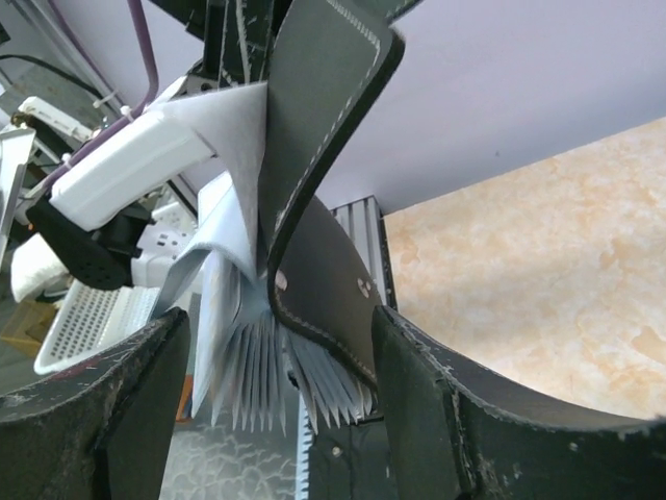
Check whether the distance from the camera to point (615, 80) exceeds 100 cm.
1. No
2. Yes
1. No

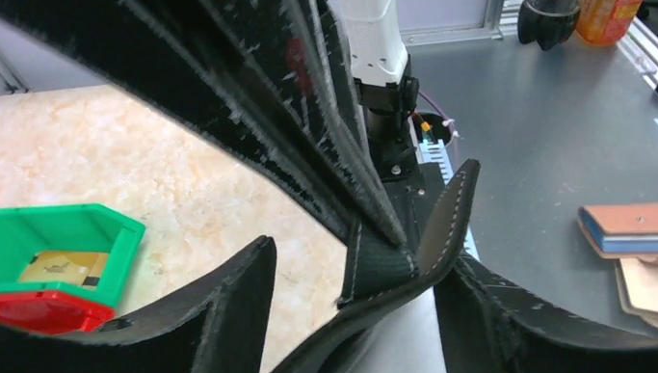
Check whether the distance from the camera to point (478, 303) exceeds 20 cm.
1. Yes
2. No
2. No

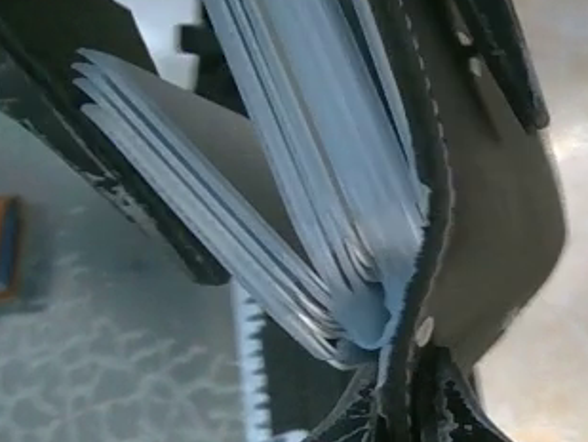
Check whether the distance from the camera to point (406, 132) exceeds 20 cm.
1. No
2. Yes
1. No

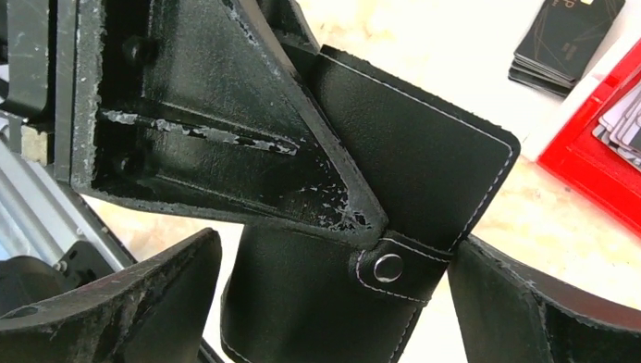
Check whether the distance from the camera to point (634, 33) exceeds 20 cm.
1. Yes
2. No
1. Yes

